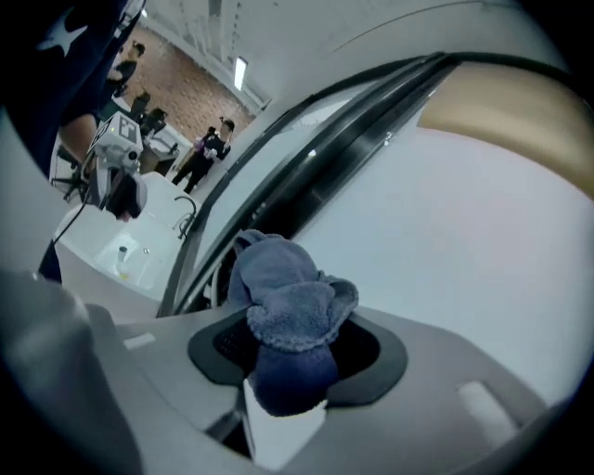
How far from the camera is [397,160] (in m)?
0.18

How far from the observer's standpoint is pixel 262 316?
0.232 ft

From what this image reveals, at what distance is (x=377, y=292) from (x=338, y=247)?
0.08m

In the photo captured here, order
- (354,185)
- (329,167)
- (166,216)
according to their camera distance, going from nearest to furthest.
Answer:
(354,185), (329,167), (166,216)

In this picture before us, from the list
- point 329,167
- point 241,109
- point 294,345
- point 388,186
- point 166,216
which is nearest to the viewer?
point 294,345

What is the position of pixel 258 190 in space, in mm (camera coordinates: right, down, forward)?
(-93, -103, 322)

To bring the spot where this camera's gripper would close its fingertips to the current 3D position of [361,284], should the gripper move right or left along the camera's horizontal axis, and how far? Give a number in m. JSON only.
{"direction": "right", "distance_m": 0.077}

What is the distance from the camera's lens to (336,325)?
0.227 feet

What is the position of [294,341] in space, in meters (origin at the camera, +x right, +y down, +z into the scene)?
(-0.001, 0.059, 0.065)

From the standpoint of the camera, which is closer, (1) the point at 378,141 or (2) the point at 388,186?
(2) the point at 388,186

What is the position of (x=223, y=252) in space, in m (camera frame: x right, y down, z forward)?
(-0.174, 0.046, 0.306)

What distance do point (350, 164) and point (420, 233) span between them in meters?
0.17

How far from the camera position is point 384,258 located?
137 millimetres

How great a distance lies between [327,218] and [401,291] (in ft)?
0.48

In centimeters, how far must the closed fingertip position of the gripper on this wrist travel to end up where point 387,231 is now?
13.3

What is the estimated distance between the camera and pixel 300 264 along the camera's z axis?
0.312ft

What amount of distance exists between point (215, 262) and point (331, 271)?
28.2 centimetres

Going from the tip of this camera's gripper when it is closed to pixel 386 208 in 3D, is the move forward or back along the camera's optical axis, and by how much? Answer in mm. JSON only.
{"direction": "forward", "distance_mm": 56}

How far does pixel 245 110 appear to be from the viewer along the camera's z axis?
8.861ft

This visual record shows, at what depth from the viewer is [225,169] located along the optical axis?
231.4 cm

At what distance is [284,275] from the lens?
9.0 cm

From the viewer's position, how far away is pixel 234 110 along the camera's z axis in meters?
2.61

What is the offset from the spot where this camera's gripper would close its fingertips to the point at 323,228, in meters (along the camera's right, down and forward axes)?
(0.048, -0.061, 0.110)

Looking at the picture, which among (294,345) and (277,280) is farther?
(277,280)

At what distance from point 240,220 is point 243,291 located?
251 mm

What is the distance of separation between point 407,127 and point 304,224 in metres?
0.29

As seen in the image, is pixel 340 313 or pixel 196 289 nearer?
pixel 340 313
